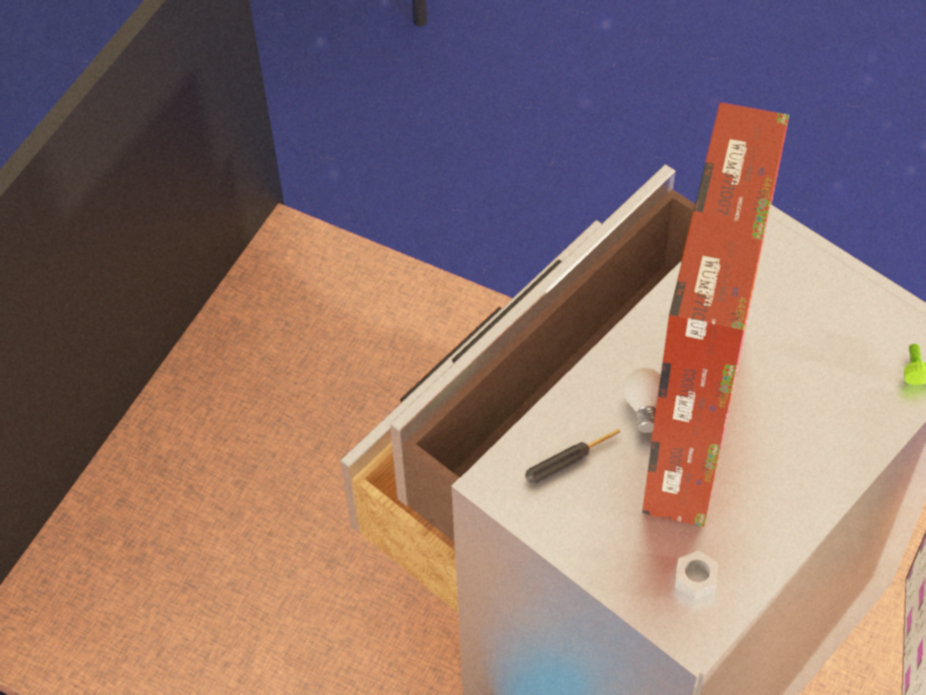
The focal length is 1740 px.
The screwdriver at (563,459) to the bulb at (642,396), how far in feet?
0.3
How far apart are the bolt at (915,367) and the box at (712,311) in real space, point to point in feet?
1.2
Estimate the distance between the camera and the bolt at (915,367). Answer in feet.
4.9
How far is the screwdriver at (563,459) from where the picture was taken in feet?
4.8
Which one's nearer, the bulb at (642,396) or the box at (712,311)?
box
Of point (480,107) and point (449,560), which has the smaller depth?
point (449,560)
